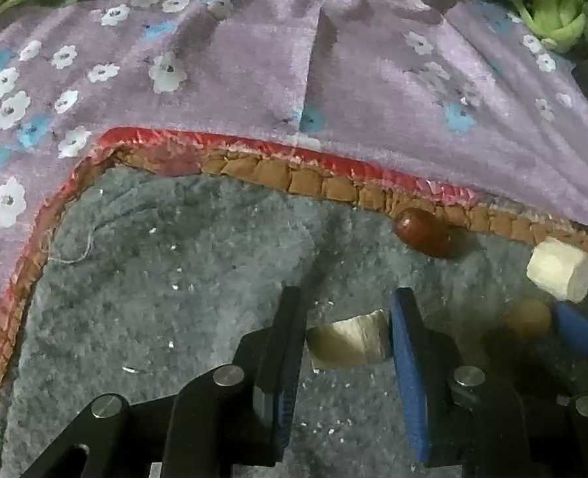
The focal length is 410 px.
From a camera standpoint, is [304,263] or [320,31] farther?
[320,31]

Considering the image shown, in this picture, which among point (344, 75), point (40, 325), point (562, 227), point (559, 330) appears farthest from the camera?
point (344, 75)

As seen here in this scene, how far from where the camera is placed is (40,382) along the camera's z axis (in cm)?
13.2

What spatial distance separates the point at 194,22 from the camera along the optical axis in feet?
0.738

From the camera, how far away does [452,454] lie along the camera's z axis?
0.219ft

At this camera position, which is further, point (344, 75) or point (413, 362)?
point (344, 75)

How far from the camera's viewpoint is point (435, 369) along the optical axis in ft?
0.271

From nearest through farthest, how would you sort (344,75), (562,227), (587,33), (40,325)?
(40,325), (562,227), (344,75), (587,33)

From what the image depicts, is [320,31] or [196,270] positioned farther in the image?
[320,31]

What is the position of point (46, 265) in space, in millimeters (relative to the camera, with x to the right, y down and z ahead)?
(-106, 13, 150)

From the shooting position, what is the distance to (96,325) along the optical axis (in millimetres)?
146

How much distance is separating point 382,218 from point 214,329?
0.290ft

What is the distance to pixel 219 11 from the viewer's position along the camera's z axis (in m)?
0.233

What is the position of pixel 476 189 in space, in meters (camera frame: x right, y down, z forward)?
(0.096, -0.025, 0.197)

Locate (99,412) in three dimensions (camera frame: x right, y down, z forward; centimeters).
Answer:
(-4.1, 3.6, 7.1)

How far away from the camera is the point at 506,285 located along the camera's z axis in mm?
179

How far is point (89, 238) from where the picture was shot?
0.157m

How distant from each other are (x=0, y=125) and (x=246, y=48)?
0.155 m

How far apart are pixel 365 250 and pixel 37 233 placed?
147mm

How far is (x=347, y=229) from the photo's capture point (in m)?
0.176

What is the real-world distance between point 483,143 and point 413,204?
0.073 meters

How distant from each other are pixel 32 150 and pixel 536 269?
265 mm

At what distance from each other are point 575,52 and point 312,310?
0.340 metres
